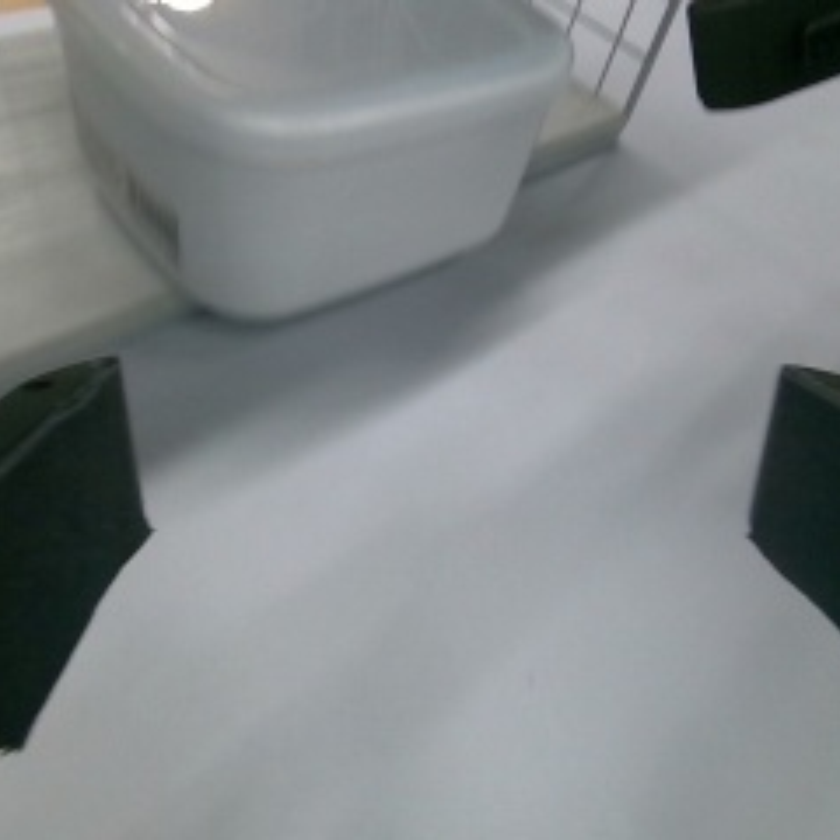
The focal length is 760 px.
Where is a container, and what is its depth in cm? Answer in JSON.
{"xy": [309, 131], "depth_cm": 16.5}
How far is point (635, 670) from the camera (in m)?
0.183
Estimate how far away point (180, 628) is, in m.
0.170
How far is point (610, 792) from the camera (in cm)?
16.4
